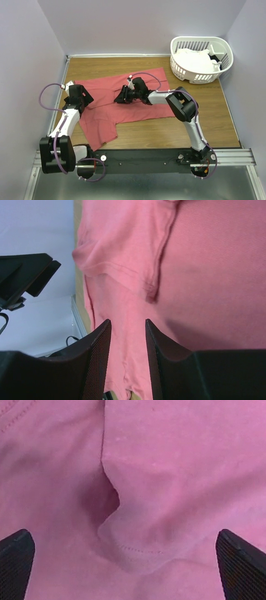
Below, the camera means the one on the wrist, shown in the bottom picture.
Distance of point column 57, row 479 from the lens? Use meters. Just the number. 0.212
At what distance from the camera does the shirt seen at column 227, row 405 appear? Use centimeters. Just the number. 22.8
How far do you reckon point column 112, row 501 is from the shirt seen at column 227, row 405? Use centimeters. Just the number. 9.6
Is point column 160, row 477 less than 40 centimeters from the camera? Yes
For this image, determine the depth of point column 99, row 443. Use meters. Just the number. 0.216
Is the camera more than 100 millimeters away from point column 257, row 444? Yes
